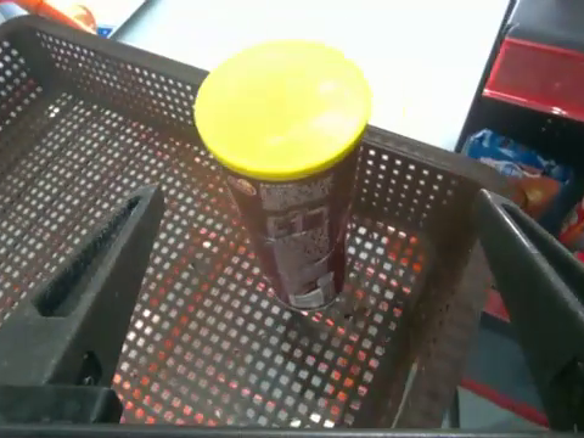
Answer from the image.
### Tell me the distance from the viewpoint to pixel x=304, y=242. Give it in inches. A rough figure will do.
9 in or so.

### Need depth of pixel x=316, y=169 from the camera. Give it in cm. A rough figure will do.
Around 16 cm.

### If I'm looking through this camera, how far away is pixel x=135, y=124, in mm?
The depth is 433 mm.

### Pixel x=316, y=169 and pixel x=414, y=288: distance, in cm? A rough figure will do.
About 21 cm.

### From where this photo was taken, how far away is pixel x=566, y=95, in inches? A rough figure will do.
Depth: 11 in.

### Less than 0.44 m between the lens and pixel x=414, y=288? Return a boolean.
true

